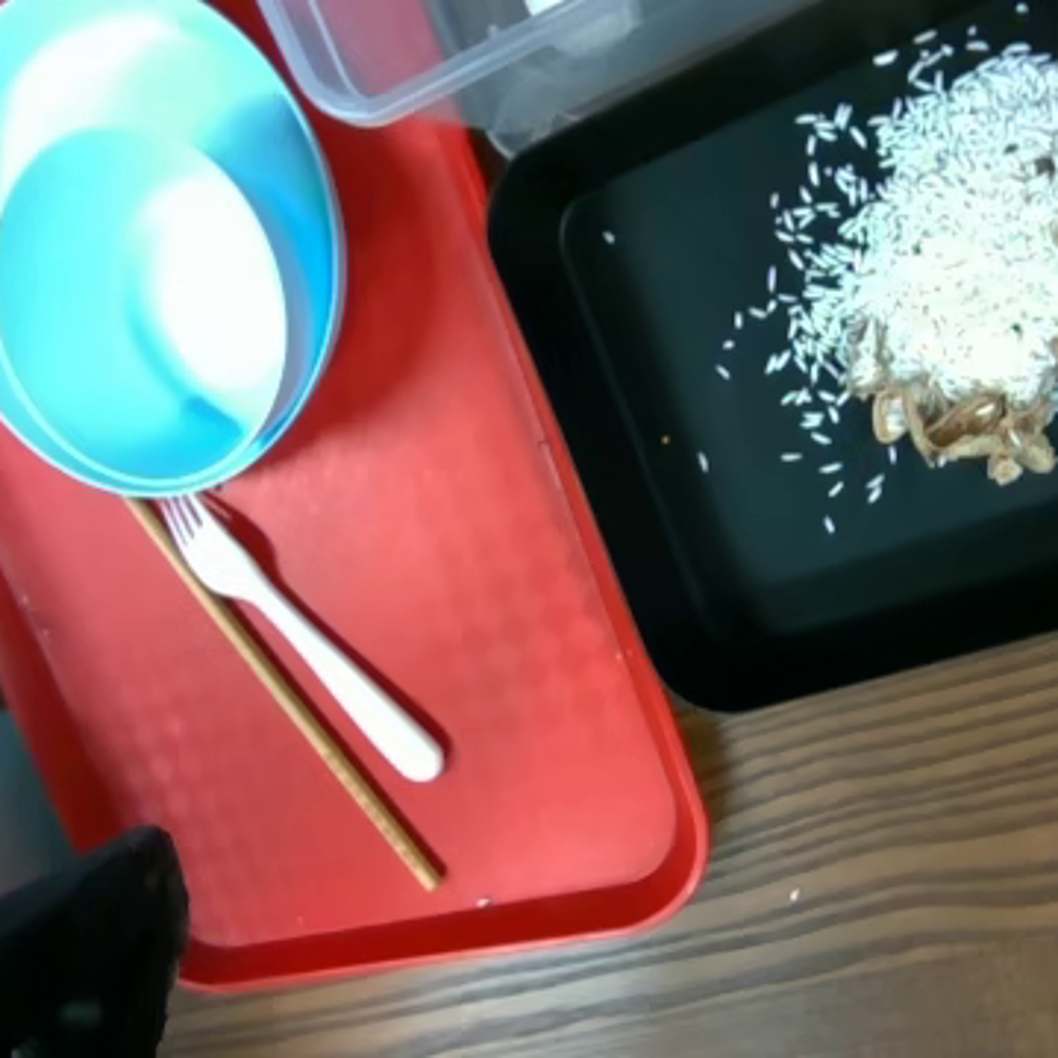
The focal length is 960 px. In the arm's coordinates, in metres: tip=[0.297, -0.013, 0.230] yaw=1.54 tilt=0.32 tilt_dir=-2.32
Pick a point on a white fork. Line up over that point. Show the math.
White fork: at (221, 562)
Where the gripper would land: (813, 481)
Gap right in the image ~ -0.232 m
Gap up in the image ~ -0.045 m
Image right, in the arm's axes = (cos(yaw), sin(yaw)) = (cos(1.54), sin(1.54)) = (0.031, 1.000)
Image up, in the arm's axes = (-sin(yaw), cos(yaw)) = (-1.000, 0.031)
Move = gap right * image right + gap up * image up = -0.232 * (0.031, 1.000) + (-0.045) * (-1.000, 0.031) = (0.038, -0.233) m
Target = tip + move = (0.297, -0.013) + (0.038, -0.233) = (0.335, -0.246) m
Distance to move = sqrt(0.038**2 + (-0.233)**2) = 0.236 m
Already lined up (within 0.02 m)? 0.236 >= 0.02, so no
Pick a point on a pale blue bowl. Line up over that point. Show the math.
Pale blue bowl: at (142, 72)
Where the gripper would land: (813, 481)
Gap right in the image ~ -0.239 m
Gap up in the image ~ 0.137 m
Image right, in the arm's axes = (cos(yaw), sin(yaw)) = (cos(1.54), sin(1.54)) = (0.031, 1.000)
Image up, in the arm's axes = (-sin(yaw), cos(yaw)) = (-1.000, 0.031)
Move = gap right * image right + gap up * image up = -0.239 * (0.031, 1.000) + 0.137 * (-1.000, 0.031) = (-0.144, -0.235) m
Target = tip + move = (0.297, -0.013) + (-0.144, -0.235) = (0.153, -0.248) m
Distance to move = sqrt((-0.144)**2 + (-0.235)**2) = 0.276 m
Already lined up (within 0.02 m)? 0.276 >= 0.02, so no
